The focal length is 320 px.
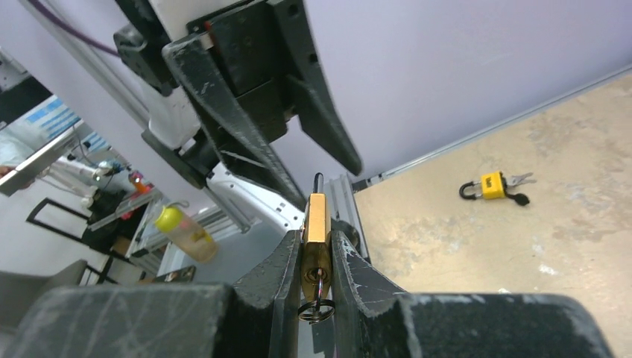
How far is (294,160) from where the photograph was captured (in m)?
0.798

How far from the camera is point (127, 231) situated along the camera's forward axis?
65.96 inches

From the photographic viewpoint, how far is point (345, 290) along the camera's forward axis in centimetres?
7.9

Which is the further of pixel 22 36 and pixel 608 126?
pixel 22 36

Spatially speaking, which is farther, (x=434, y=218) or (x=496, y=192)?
(x=434, y=218)

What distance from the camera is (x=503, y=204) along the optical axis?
0.565 meters

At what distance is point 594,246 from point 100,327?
593 mm

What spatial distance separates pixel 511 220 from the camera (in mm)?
539

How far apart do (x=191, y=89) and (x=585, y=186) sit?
0.608 meters

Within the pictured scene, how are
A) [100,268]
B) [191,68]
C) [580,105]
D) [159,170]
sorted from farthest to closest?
[100,268] > [159,170] > [580,105] > [191,68]

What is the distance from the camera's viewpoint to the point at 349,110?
0.715m

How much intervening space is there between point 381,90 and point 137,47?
1.658 ft

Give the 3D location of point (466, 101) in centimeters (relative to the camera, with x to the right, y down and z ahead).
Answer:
(32.3, -18.3, 72.1)

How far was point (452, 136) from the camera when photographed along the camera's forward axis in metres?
0.774

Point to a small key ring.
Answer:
(316, 309)

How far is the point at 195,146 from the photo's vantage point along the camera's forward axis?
1.714 ft

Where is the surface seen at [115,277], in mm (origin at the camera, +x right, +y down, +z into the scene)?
(-1633, 741, 2538)

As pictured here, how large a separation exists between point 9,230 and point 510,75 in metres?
2.897
